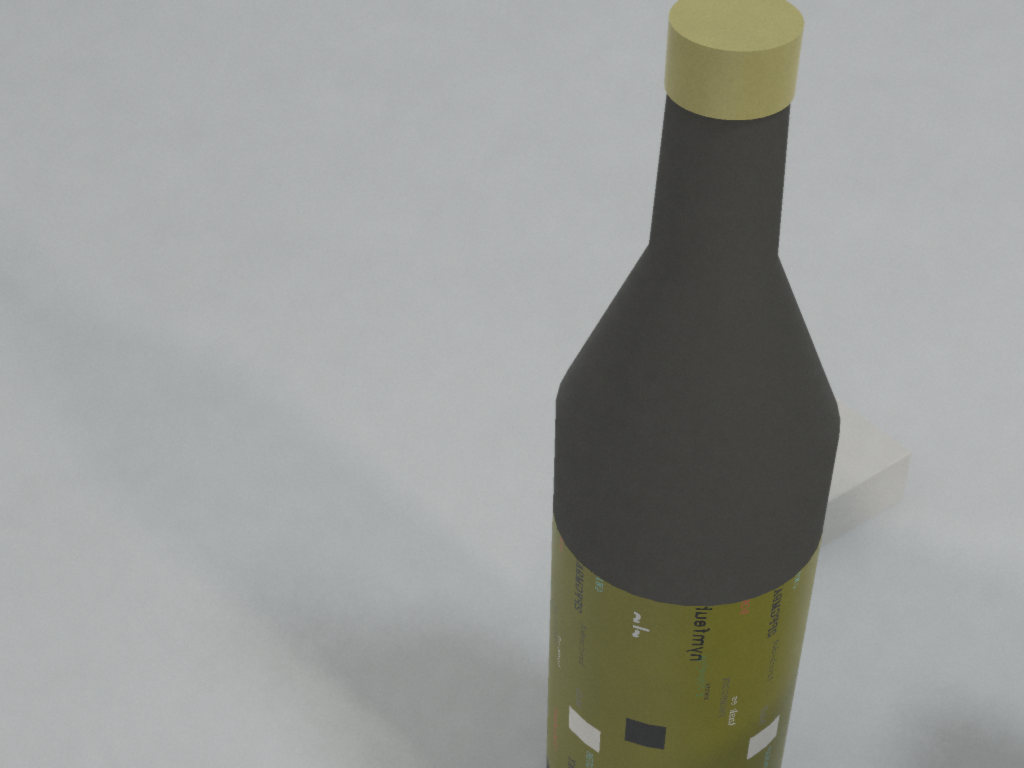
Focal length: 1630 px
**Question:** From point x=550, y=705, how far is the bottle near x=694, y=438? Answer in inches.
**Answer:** 5.5 in

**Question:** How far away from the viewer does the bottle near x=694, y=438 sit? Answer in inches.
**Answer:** 15.8 in

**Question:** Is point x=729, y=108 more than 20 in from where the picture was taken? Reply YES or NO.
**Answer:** NO

